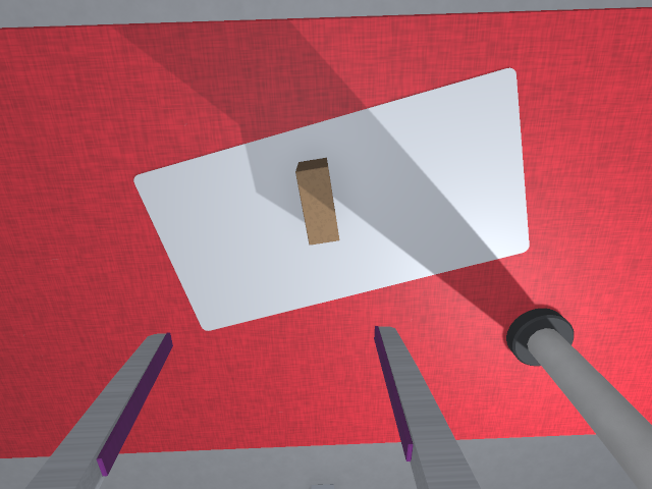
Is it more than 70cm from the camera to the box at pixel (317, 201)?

No.

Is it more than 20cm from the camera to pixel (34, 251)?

Yes.

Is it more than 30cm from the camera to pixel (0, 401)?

Yes.

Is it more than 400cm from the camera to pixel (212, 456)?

No.

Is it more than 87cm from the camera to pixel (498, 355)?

No.

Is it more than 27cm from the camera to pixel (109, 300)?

Yes.

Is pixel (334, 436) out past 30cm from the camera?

Yes.

